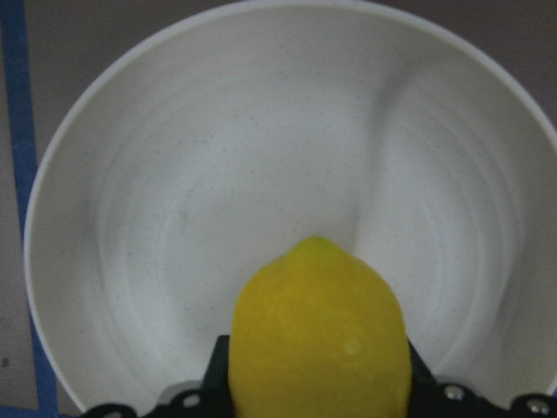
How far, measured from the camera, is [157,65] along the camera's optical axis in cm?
13.2

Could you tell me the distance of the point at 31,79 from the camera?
15.6 centimetres

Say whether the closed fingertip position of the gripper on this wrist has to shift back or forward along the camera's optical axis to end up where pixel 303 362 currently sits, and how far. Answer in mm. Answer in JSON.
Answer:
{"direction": "back", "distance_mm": 43}

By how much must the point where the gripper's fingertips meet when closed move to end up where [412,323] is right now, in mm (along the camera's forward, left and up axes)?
(10, -44, 10)

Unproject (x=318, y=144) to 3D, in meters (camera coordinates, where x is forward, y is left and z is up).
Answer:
(0.153, -0.015, 0.025)

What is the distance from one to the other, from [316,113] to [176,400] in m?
0.105

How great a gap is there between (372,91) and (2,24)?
0.461 feet

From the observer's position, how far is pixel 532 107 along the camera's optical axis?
125mm

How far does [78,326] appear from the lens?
16.3 centimetres

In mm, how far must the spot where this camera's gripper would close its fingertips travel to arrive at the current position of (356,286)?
44

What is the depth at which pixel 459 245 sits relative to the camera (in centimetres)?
15.9

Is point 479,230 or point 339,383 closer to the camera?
point 339,383

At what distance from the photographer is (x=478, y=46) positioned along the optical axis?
143mm

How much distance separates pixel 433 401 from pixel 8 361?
19.2cm

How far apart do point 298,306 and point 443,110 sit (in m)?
0.085

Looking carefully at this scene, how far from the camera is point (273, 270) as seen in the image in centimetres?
14.3

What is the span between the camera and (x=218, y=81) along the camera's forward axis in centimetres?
14.3

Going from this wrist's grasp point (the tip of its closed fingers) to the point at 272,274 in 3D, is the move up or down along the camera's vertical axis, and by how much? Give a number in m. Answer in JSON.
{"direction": "up", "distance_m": 0.035}

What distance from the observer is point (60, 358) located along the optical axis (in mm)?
158

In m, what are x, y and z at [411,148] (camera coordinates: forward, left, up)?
(0.151, -0.049, 0.023)

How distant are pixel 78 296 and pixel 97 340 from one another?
0.070ft

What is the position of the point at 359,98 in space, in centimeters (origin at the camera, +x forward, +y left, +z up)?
(14.6, -2.9, 4.0)

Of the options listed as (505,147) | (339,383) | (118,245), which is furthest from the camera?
(118,245)

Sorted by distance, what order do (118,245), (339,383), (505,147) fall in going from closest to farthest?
(339,383) → (505,147) → (118,245)

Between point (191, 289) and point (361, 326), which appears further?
point (191, 289)

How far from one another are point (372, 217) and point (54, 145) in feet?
0.382

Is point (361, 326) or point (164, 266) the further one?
point (164, 266)
